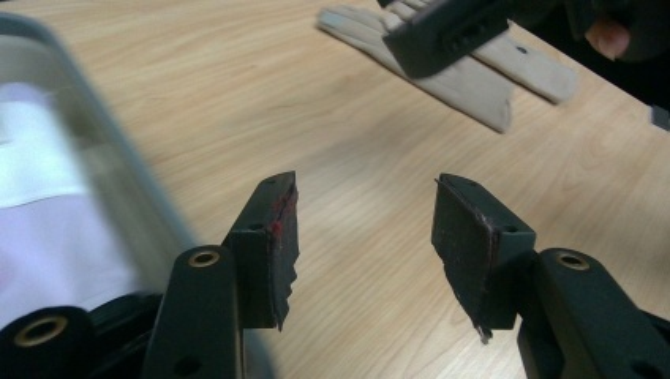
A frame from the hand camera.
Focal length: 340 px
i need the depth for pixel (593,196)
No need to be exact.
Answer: 320 millimetres.
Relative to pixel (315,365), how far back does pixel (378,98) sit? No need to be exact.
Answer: 148 millimetres.
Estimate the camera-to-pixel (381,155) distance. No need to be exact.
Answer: 301 millimetres.
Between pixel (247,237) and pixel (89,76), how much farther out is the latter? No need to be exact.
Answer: 225 millimetres.
